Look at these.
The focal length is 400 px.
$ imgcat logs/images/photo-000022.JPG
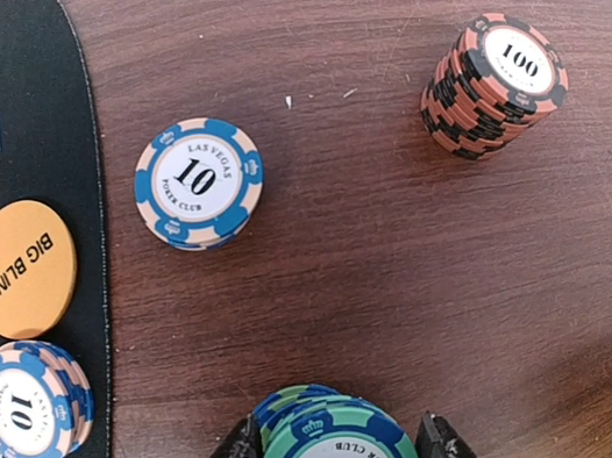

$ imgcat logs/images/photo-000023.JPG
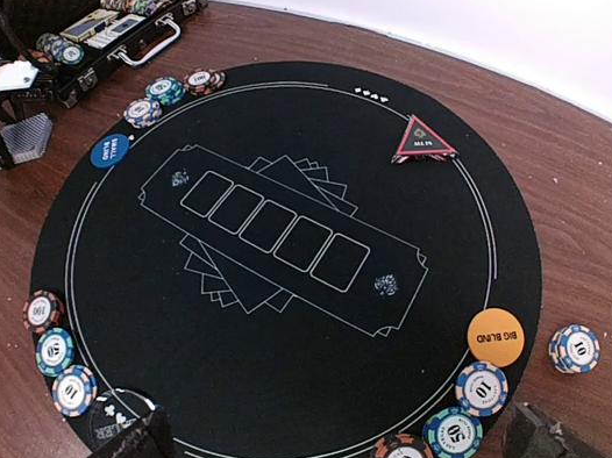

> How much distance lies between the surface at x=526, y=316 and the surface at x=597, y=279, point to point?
9.5 cm
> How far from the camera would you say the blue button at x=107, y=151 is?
39.8 cm
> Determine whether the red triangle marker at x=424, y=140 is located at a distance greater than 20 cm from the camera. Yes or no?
Yes
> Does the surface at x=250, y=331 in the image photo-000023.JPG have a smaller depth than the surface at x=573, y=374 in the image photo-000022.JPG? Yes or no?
No
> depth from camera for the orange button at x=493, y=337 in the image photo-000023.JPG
27.4 cm
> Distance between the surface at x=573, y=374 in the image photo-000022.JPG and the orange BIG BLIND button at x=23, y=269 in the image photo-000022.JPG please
20.6 cm
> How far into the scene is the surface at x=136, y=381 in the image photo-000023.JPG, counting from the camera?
27.3 cm
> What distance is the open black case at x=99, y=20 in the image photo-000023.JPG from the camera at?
54.1 cm
